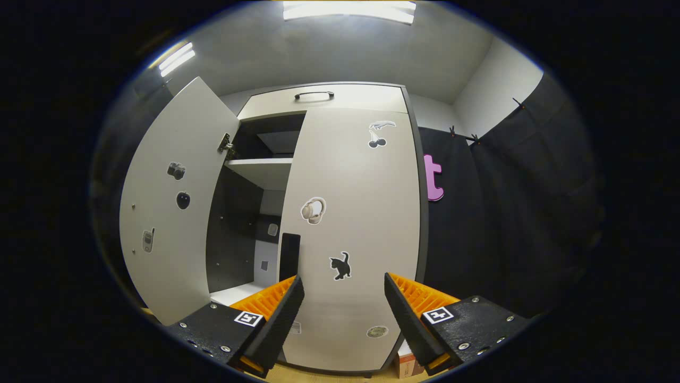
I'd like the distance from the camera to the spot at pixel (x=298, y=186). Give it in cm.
32.3 cm.
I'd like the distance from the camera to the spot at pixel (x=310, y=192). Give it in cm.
31.8 cm.
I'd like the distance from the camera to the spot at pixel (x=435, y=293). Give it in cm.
8.8 cm.
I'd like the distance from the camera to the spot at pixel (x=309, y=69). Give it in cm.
151.5 cm.
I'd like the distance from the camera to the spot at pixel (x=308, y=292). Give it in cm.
26.2 cm.
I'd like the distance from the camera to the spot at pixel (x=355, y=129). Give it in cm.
36.0 cm.
